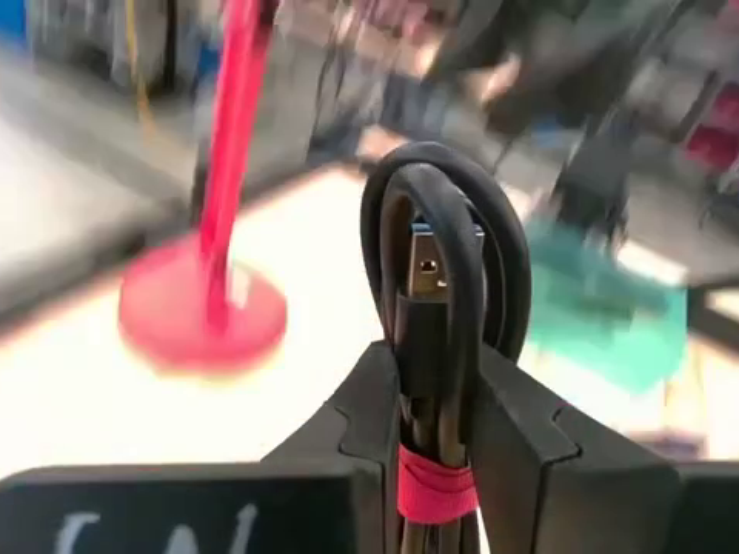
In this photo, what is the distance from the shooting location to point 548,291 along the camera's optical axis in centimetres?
63.6

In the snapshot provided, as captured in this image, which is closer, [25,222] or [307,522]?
[307,522]

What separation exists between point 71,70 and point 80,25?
322 mm

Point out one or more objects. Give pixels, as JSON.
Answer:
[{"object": "coiled black USB cable", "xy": [428, 293]}]

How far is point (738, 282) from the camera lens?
1.942ft

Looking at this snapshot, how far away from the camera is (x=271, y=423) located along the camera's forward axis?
1.301ft

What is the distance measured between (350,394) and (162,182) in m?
2.564

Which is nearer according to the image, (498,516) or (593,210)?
(498,516)

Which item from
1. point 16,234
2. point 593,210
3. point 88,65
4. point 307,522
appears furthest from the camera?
point 88,65

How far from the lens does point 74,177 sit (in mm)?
2263

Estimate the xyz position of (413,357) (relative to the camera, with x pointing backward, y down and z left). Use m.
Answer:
(-0.093, 0.015, -0.008)

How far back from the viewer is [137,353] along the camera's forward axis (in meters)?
0.423

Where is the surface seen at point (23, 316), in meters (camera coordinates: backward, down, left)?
(-0.423, 0.033, 0.288)

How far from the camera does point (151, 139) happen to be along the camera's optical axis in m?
2.735

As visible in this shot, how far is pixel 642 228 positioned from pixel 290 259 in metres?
3.423

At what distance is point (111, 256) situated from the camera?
49.4cm

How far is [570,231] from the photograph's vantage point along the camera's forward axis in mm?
667

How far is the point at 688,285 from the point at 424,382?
0.671 meters
